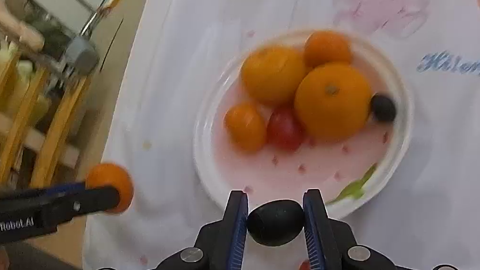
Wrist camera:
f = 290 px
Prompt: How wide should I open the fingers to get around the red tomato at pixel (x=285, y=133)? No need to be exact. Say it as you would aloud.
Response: Three centimetres.

